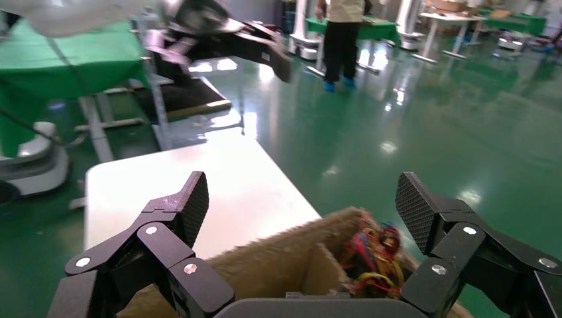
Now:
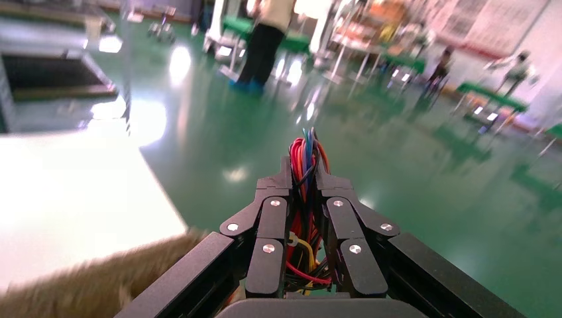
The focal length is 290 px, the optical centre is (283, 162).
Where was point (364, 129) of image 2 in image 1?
[466, 110]
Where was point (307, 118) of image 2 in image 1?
[398, 107]
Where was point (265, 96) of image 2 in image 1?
[354, 88]
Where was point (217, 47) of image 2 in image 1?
[302, 47]
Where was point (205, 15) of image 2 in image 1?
[287, 20]
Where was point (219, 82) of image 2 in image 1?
[308, 80]
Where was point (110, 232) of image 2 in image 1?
[261, 217]
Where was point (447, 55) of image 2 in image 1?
out of view
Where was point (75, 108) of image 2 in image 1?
[204, 121]
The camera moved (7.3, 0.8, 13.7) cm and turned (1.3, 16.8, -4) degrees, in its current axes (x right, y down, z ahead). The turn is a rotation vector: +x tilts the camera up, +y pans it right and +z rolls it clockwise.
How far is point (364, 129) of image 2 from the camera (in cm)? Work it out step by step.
Same point in image 1: (466, 110)
Lens distortion: small
Corrected for the turn = (466, 110) rotated by (-1.3, -16.8, 4) degrees = (365, 131)
Disparity in y = 131 - 129 = 2 px, too small to triangulate
Depth ≈ 314.3 cm
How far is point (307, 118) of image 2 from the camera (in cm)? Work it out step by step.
Same point in image 1: (398, 107)
Lens distortion: small
Corrected for the turn = (398, 107) rotated by (-1.3, -16.8, 4) degrees = (310, 122)
Disparity in y = 122 - 118 = 4 px, too small to triangulate
Depth ≈ 298.8 cm
